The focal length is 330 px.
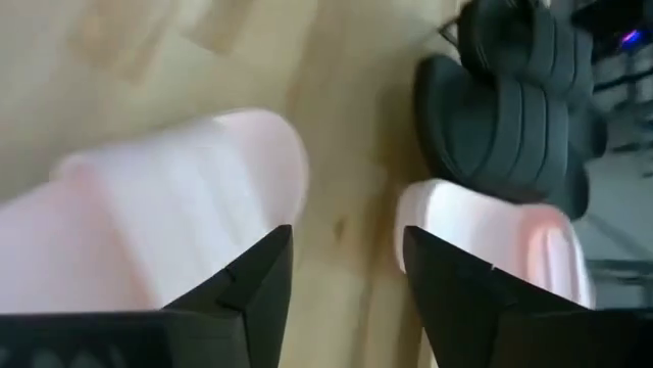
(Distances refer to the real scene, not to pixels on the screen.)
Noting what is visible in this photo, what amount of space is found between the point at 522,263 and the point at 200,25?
314mm

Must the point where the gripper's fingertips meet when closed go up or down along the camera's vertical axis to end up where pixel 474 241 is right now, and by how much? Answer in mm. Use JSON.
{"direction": "down", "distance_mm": 28}

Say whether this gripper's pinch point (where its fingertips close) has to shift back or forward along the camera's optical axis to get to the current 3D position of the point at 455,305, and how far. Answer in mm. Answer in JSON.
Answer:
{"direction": "back", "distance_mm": 36}

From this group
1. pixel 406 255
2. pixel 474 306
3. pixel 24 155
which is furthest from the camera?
pixel 24 155

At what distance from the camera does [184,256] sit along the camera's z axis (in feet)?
0.51

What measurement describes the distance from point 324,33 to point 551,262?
27.4cm

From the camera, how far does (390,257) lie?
0.30 m

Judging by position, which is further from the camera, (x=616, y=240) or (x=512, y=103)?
(x=616, y=240)

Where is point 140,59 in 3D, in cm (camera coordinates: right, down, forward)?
(-11.6, -7.7, 20.8)

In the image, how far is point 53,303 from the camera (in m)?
0.16

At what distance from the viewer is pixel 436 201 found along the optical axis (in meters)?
0.24

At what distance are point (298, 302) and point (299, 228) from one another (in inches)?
2.10

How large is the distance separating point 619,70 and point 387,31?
3.52m

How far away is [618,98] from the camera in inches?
108.42

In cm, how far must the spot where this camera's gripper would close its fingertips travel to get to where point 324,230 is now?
15.7

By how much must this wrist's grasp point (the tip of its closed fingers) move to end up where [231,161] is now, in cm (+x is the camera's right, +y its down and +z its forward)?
(-6.2, -3.0, 7.5)

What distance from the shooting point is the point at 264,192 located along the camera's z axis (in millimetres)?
205

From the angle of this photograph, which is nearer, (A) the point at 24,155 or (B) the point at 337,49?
(A) the point at 24,155

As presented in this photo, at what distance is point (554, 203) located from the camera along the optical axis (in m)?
0.34

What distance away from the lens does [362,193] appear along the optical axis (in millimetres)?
290

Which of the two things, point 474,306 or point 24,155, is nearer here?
point 474,306

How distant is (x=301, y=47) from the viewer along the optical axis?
276 mm

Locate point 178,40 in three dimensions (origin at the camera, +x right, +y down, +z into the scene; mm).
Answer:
(-98, -95, 222)

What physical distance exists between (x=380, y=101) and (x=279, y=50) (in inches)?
4.19

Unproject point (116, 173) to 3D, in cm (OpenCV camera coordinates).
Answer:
(-8.9, -0.4, 14.1)

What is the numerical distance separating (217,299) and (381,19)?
337mm

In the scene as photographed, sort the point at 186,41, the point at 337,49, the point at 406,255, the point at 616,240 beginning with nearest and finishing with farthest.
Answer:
the point at 406,255 < the point at 186,41 < the point at 337,49 < the point at 616,240
